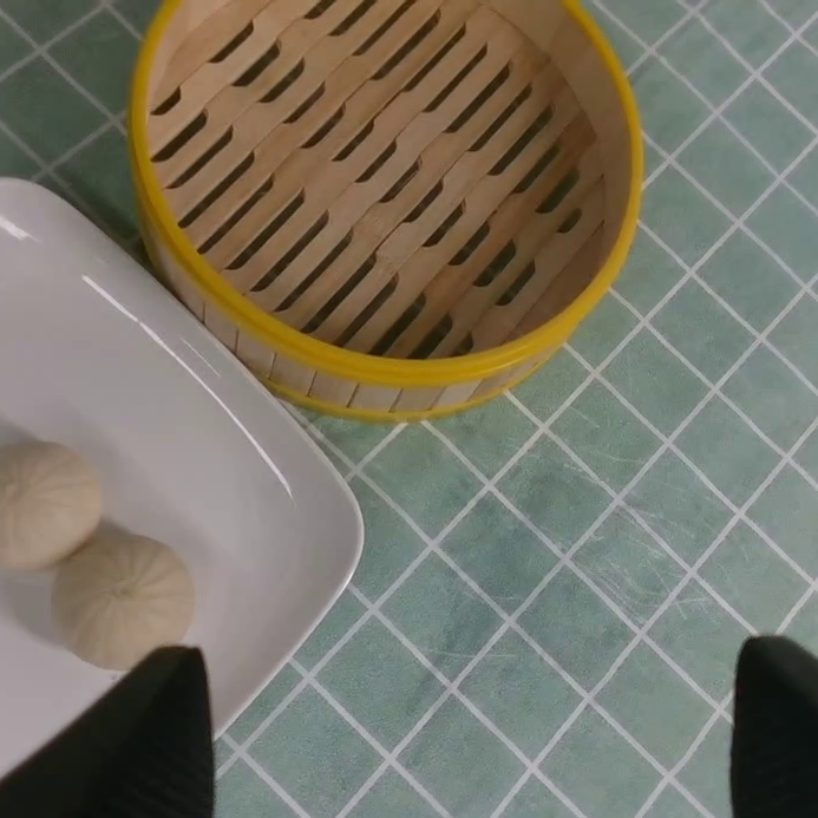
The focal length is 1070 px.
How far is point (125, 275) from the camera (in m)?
0.465
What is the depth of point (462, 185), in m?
0.506
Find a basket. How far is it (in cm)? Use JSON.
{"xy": [388, 145], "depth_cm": 50.4}
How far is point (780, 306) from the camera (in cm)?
55.4
